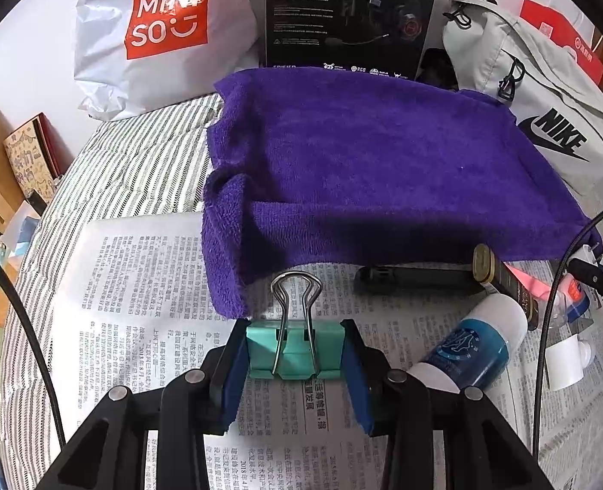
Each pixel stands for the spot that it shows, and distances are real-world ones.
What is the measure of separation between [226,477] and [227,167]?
5.65 inches

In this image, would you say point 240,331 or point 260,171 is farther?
point 260,171

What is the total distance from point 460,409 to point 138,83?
351 mm

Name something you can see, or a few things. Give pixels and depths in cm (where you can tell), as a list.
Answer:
- Miniso bag [162,34]
- teal binder clip [295,350]: 10.2 cm
- blue-white bottle [471,348]: 9.0 cm
- newspaper [136,296]: 12.4 cm
- brown-gold tube [505,281]: 11.1 cm
- purple towel [363,167]: 18.6 cm

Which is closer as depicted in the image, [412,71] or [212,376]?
[212,376]

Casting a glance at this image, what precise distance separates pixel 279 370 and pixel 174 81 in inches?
11.49

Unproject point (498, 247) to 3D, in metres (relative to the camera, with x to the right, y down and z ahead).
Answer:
(0.128, -0.001, 0.136)

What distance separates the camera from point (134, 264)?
13.5cm

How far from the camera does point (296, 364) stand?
0.336 feet

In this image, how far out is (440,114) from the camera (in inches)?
9.96

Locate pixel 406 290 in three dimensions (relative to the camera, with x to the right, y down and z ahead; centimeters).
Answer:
(5.8, 2.5, 13.8)

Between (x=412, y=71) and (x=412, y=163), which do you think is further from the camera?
(x=412, y=71)

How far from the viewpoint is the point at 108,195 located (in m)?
0.17

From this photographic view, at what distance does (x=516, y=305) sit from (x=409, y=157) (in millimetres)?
145

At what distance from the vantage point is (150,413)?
0.186 ft

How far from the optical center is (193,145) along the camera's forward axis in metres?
0.21

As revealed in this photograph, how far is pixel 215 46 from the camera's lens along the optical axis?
207 mm

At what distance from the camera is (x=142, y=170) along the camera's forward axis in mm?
188
